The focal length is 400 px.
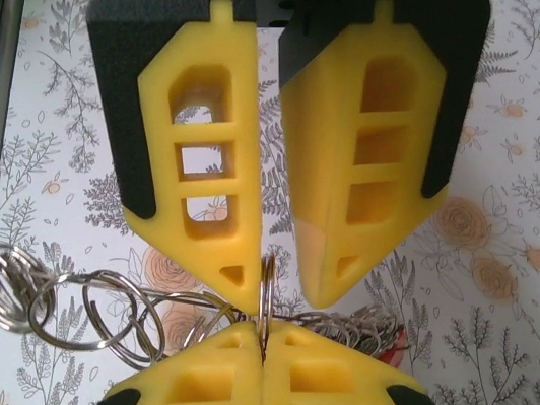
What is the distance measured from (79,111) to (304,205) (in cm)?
25.5

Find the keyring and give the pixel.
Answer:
(267, 277)

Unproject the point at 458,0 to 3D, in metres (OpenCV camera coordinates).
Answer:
(0.033, -0.035, 0.068)

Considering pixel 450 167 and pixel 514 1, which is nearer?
pixel 450 167

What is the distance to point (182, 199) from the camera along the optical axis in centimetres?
7.6

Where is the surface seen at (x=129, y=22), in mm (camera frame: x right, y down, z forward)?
(-22, -28, 60)

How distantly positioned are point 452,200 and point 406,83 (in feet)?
0.779

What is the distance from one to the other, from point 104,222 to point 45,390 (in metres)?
0.099

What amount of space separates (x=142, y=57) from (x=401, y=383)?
6.7 cm

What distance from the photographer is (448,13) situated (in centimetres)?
6.9

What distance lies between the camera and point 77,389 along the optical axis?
0.686ft

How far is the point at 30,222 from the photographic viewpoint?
0.814 feet

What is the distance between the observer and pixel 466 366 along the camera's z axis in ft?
0.773

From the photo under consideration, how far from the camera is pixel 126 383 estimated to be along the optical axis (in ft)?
0.217

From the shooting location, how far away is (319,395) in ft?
0.204

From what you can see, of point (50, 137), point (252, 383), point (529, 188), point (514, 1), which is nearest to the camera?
point (252, 383)

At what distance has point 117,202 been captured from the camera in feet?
0.855

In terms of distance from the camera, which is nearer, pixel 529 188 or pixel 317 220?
pixel 317 220
